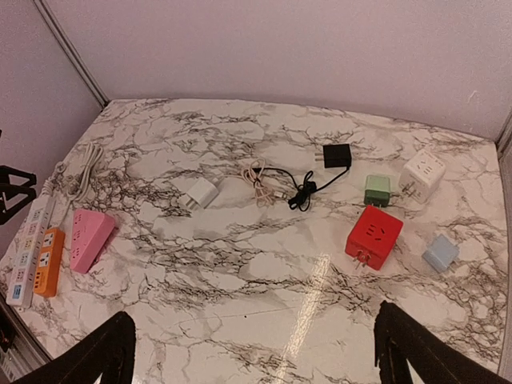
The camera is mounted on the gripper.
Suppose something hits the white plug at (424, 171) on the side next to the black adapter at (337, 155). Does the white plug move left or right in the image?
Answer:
right
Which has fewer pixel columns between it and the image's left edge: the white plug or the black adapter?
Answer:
the black adapter
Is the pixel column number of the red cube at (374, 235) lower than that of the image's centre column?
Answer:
no
